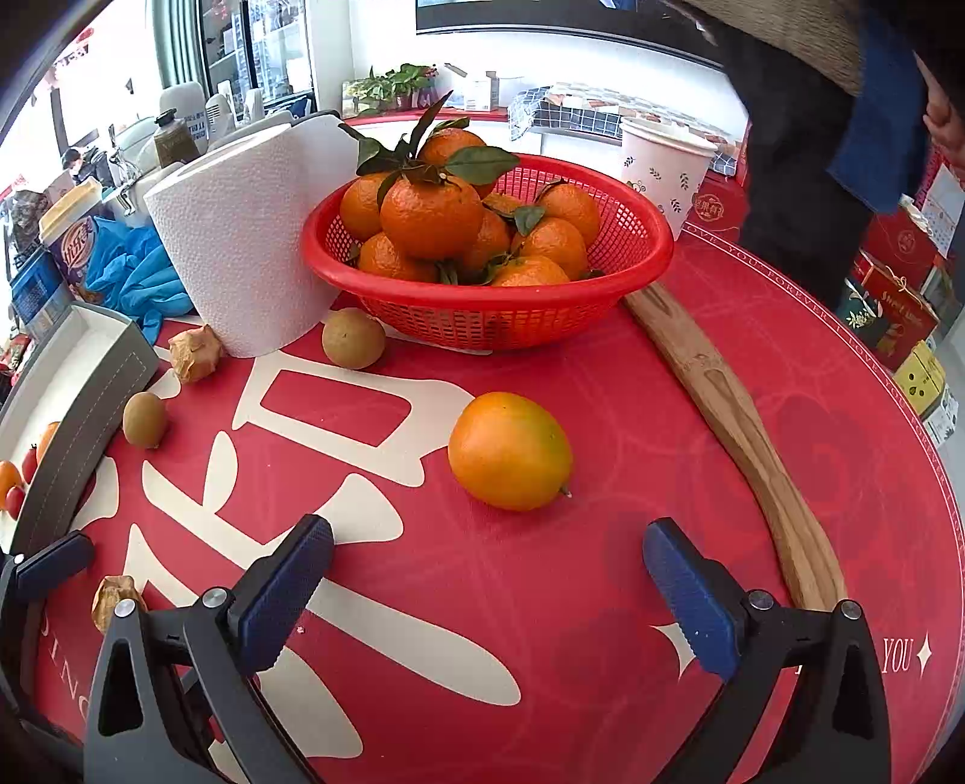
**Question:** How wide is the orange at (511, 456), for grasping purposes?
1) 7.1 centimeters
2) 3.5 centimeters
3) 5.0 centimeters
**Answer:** 2

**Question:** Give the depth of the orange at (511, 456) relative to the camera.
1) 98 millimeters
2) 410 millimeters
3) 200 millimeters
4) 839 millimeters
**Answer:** 1

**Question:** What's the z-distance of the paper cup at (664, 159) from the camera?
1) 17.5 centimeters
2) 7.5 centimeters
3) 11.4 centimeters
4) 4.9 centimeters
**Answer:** 1

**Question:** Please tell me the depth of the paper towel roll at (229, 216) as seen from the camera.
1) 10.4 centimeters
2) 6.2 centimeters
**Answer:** 1

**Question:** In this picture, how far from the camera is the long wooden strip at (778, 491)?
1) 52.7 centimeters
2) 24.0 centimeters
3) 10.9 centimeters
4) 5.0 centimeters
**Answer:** 3

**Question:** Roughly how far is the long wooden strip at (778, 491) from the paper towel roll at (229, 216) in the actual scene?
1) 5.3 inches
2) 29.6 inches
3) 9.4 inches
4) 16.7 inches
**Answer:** 3

